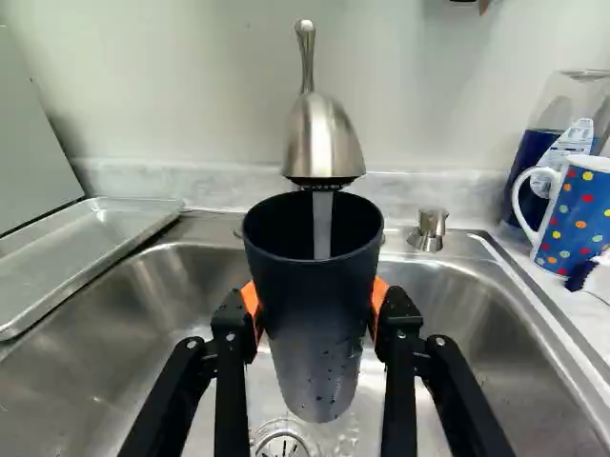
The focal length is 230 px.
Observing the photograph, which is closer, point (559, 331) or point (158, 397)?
point (158, 397)

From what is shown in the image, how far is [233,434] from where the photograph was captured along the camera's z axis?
0.082m

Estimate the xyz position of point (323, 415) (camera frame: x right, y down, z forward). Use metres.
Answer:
(0.007, 0.133, 0.172)

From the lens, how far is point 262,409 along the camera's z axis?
1.183 feet

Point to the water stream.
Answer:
(322,224)

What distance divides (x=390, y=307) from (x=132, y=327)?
0.397 meters

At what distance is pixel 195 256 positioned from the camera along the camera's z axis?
1.269ft

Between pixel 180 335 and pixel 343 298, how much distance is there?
44.0cm

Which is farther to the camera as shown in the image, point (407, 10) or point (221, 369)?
point (407, 10)

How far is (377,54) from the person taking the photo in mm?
337

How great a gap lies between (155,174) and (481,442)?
0.584 meters

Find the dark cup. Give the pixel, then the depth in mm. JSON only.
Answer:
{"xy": [310, 337], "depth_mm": 119}

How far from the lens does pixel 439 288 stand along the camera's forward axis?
0.333m

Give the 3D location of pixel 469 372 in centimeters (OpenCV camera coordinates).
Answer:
(7.1, 6.1, 10.4)

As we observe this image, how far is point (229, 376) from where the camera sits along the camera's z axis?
0.104 metres

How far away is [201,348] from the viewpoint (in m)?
0.121

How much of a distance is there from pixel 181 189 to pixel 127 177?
122mm

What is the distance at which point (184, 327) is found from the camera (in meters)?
0.427

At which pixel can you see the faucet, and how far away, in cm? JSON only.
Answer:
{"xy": [323, 143], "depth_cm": 12.8}

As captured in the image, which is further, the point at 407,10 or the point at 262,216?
the point at 407,10
